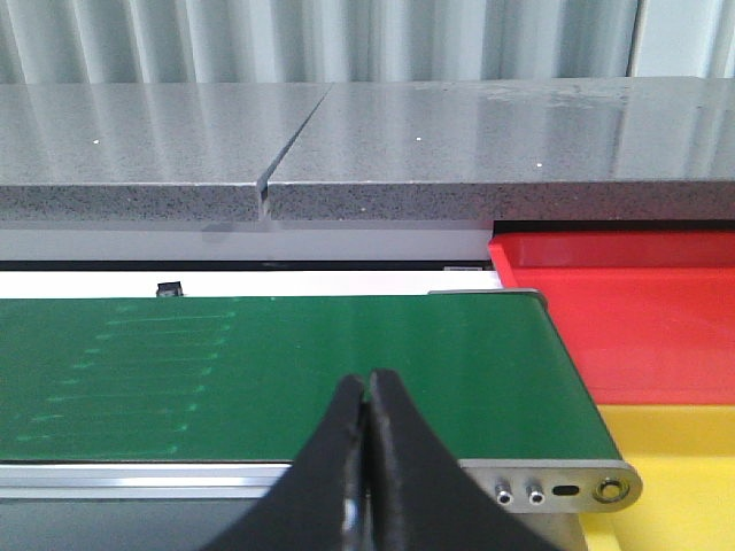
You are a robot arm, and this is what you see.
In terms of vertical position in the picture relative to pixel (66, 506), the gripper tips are further up.
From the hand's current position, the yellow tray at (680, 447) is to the right.
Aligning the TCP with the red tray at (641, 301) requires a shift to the right.
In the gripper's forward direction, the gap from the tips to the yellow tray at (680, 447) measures 17.8 cm.
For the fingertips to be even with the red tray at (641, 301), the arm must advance 35.8 cm.
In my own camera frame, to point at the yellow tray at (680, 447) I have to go down.
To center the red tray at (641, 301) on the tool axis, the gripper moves 23.6 cm to the right and 13.6 cm down.
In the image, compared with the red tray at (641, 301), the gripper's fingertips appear lower.
